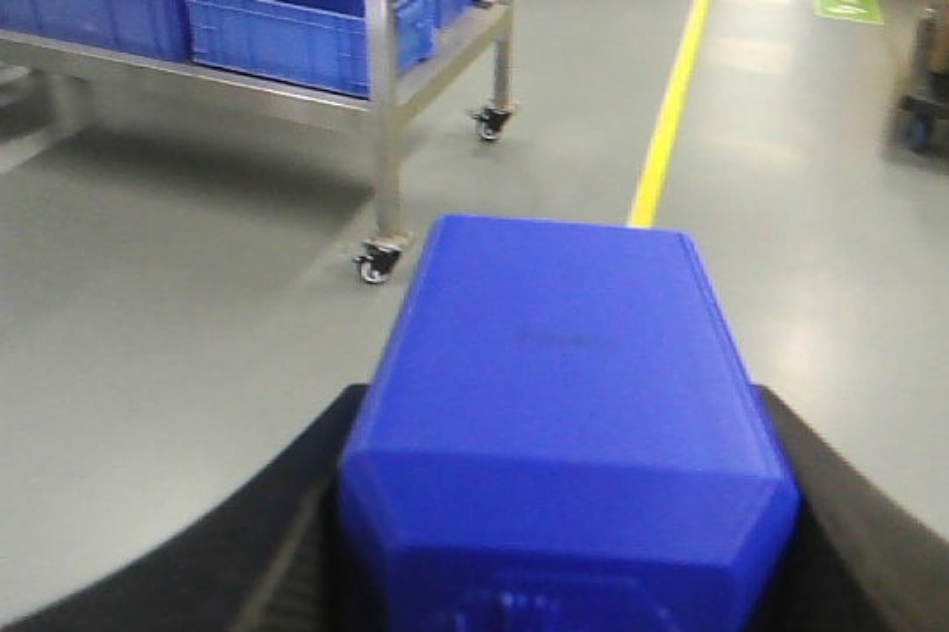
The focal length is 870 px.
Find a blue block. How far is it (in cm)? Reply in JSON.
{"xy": [563, 469], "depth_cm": 8.7}
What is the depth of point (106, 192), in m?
2.036
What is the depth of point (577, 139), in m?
2.502
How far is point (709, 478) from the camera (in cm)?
8.8
